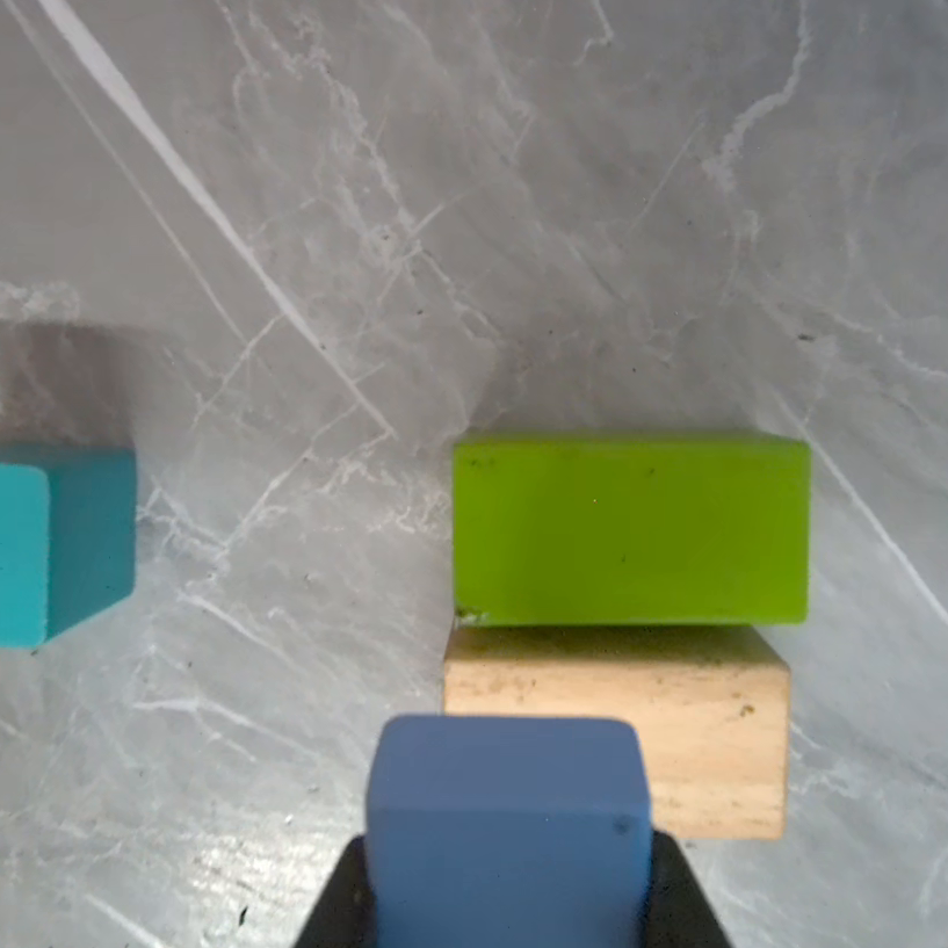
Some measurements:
Operator: What's the span of the smooth lime green brick located at x=602, y=529 along its longest direction?
Robot: 0.060m
Operator: nearer the camera? the matte blue cube located at x=509, y=810 or the smooth lime green brick located at x=602, y=529
Robot: The matte blue cube
Operator: What's the as-the-crow-flies distance from the smooth lime green brick located at x=602, y=529 to the matte blue cube located at x=509, y=810?
Robot: 0.058m
